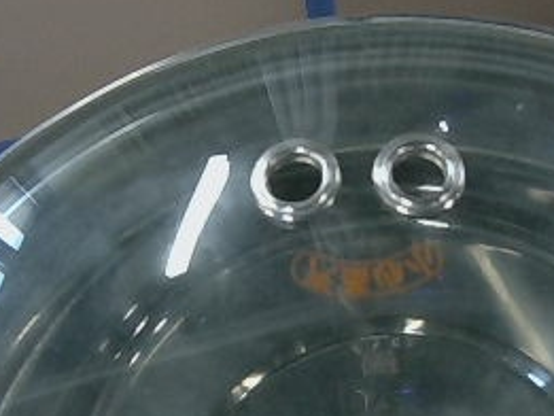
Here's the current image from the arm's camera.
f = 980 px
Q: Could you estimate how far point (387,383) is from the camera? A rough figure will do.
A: 26 centimetres
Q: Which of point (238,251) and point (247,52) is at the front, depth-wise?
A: point (247,52)
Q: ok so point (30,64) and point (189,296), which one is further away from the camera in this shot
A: point (30,64)
